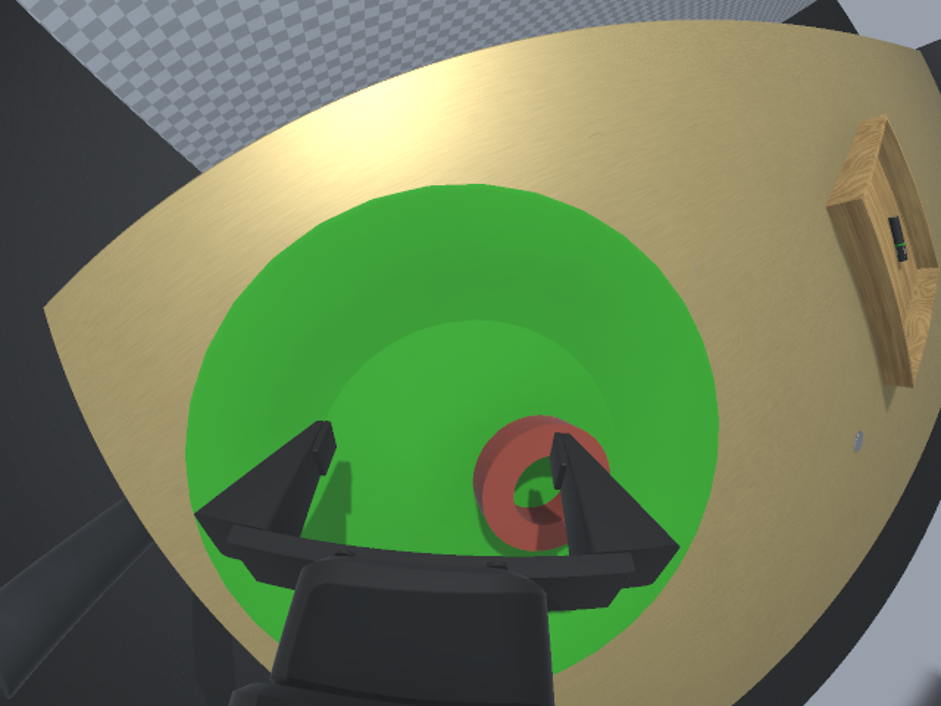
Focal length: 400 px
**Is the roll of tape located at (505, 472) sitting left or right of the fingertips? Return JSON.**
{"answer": "right"}

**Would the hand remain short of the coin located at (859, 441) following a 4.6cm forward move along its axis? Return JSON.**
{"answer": true}

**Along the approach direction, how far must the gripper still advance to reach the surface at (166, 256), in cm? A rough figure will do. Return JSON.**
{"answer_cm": 4}

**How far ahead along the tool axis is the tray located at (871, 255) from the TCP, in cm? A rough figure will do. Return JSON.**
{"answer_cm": 13}

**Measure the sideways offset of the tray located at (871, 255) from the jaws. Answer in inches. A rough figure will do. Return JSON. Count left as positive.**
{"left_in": -13}

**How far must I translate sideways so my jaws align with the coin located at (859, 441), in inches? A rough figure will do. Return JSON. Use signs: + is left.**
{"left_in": -15}

